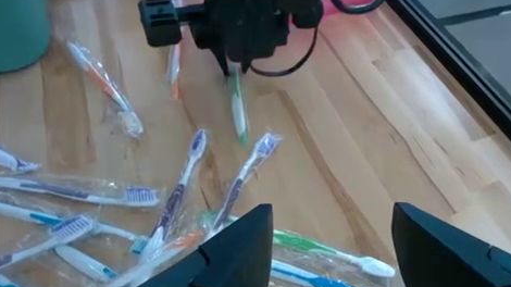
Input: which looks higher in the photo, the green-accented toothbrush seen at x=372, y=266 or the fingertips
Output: the fingertips
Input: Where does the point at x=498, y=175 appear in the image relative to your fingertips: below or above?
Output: above
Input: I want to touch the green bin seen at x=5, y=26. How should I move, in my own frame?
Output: 322 mm left, 58 mm up, 291 mm forward
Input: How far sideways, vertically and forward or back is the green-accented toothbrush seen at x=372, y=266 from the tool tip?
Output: 47 mm right, 142 mm down, 164 mm forward
